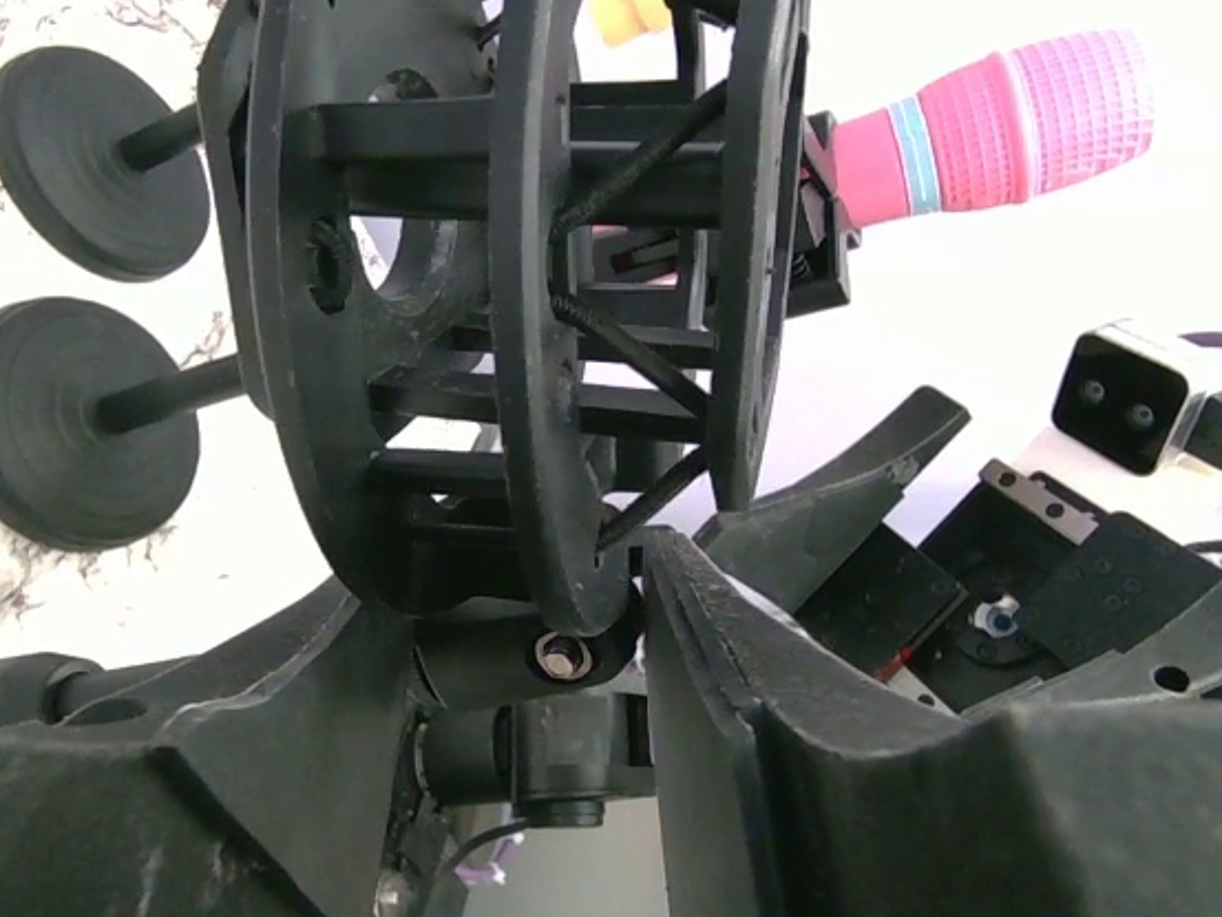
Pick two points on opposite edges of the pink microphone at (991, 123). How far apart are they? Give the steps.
Physical size ≈ 4.3 cm
Edge pixels: (970, 64), (1019, 202)
Apparent size = sqrt((1019 - 970)^2 + (202 - 64)^2) = 146 px
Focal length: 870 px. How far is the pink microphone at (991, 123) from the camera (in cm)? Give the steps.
Depth = focal length * physical size / apparent size = 870 * 4.3 / 146 = 25.6 cm
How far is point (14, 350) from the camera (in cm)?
33.9
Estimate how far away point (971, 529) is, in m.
0.315
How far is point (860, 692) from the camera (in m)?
0.077
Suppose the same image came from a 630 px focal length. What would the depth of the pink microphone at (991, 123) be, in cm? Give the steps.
Depth = focal length * physical size / apparent size = 630 * 4.3 / 146 = 18.6 cm
